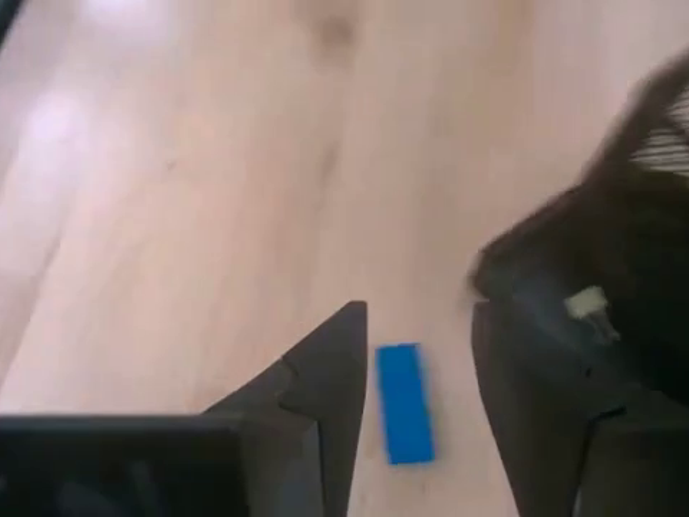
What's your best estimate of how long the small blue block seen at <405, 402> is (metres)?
about 0.049 m
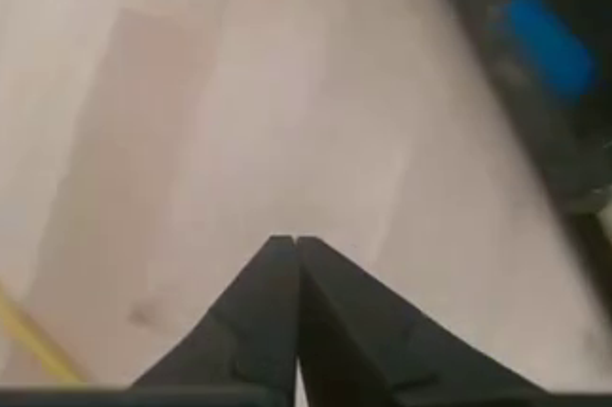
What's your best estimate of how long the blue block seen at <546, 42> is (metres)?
about 0.046 m
